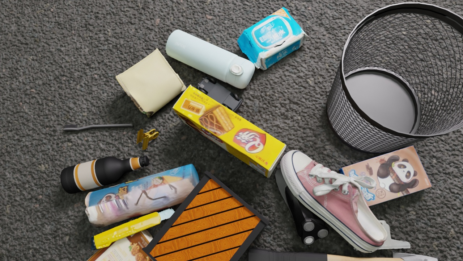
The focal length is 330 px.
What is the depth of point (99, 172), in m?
0.688
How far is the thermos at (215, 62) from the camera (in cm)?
74.7
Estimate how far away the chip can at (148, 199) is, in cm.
68.8
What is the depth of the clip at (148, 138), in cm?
73.6
